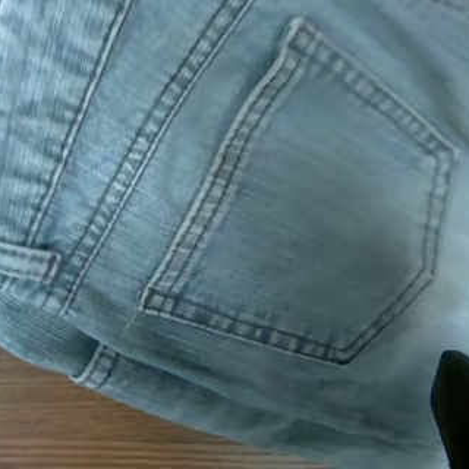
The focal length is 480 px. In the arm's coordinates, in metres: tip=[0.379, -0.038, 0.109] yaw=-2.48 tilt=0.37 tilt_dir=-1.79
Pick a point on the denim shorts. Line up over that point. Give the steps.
Denim shorts: pixel (273, 181)
Spot straight below the gripper: (133, 237)
Gap right in the picture ≈ 0.060 m
Gap up in the picture ≈ 0.019 m
Picture right, in the arm's axes = (cos(yaw), sin(yaw)) = (cos(-2.48), sin(-2.48)) = (-0.789, -0.614)
Picture up, in the arm's axes = (-sin(yaw), cos(yaw)) = (0.614, -0.789)
Move = gap right * picture right + gap up * picture up = 0.060 * (-0.789, -0.614) + 0.019 * (0.614, -0.789) = (-0.036, -0.052) m
New position = tip + move = (0.379, -0.038) + (-0.036, -0.052) = (0.343, -0.090) m
Length of the move = sqrt((-0.036)^2 + (-0.052)^2) = 0.063 m
Lined up before moving (within 0.02 m)? 0.063 >= 0.02, so no
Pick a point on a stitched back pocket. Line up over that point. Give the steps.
Stitched back pocket: pixel (299, 261)
Spot straight below the gripper: (133, 237)
Gap right in the picture ≈ 0.074 m
Gap up in the picture ≈ -0.017 m
Picture right, in the arm's axes = (cos(yaw), sin(yaw)) = (cos(-2.48), sin(-2.48)) = (-0.789, -0.614)
Picture up, in the arm's axes = (-sin(yaw), cos(yaw)) = (0.614, -0.789)
Move = gap right * picture right + gap up * picture up = 0.074 * (-0.789, -0.614) + (-0.017) * (0.614, -0.789) = (-0.069, -0.032) m
New position = tip + move = (0.379, -0.038) + (-0.069, -0.032) = (0.310, -0.070) m
Length of the move = sqrt((-0.069)^2 + (-0.032)^2) = 0.076 m
Lined up before moving (within 0.02 m)? 0.076 >= 0.02, so no
